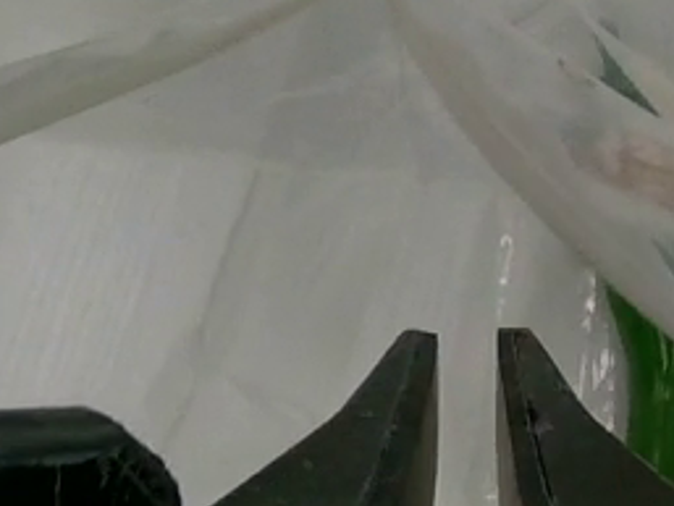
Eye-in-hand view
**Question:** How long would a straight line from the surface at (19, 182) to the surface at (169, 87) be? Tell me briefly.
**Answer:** Around 0.06 metres, point to point.

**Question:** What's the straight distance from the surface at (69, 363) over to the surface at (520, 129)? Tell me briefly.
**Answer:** It comes to 0.17 metres.

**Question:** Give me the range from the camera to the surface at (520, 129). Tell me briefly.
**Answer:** The camera is 0.31 metres from the surface at (520, 129).

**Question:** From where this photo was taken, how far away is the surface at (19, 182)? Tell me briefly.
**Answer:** Roughly 0.35 metres from the viewpoint.

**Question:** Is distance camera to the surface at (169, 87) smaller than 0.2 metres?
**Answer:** no

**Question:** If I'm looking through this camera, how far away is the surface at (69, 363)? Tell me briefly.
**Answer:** The depth is 0.35 metres.

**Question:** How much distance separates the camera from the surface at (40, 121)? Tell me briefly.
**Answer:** That's 0.35 metres.

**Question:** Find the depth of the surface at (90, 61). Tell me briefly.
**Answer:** Around 0.35 metres.

